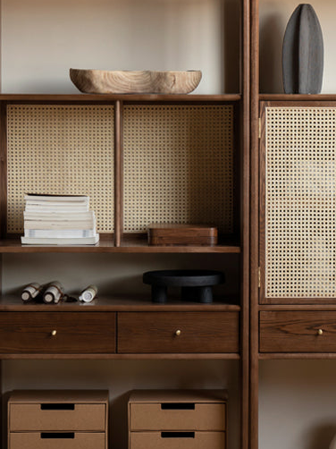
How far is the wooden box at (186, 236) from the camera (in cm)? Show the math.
Edges: (147, 235), (217, 235)
Real size ≈ 25.3 cm
Apparent size = 217 - 147 = 70 px
Focal length ≈ 890 px
Depth = focal length * real size / apparent size = 890 * 25.3 / 70 = 321.7 cm
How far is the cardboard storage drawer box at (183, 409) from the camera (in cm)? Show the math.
Edges: (127, 410), (226, 410)
Real size ≈ 37.0 cm
Apparent size = 226 - 127 = 99 px
Depth = focal length * real size / apparent size = 890 * 37.0 / 99 = 332.6 cm
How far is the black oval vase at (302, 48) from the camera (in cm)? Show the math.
Edges: (302, 3), (302, 94)
Real size ≈ 33.5 cm
Apparent size = 94 - 3 = 91 px
Depth = focal length * real size / apparent size = 890 * 33.5 / 91 = 327.6 cm
